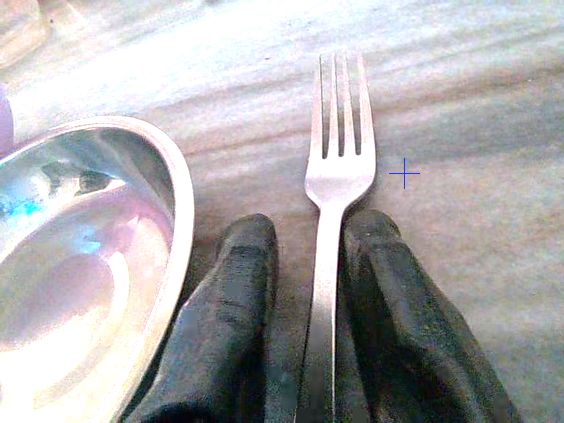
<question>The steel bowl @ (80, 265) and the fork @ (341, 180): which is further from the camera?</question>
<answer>The steel bowl</answer>
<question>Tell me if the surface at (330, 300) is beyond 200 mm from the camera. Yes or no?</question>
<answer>No</answer>
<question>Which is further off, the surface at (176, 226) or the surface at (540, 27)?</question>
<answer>The surface at (540, 27)</answer>
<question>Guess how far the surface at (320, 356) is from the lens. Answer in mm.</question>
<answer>82 mm</answer>
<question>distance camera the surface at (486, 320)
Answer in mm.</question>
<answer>82 mm</answer>
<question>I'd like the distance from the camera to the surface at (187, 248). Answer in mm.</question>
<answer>84 mm</answer>
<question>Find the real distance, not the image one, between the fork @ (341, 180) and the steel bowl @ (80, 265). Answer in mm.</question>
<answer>106 mm</answer>
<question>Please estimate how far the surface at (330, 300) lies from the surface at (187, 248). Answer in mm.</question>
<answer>39 mm</answer>
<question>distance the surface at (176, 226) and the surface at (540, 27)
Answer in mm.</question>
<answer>147 mm</answer>
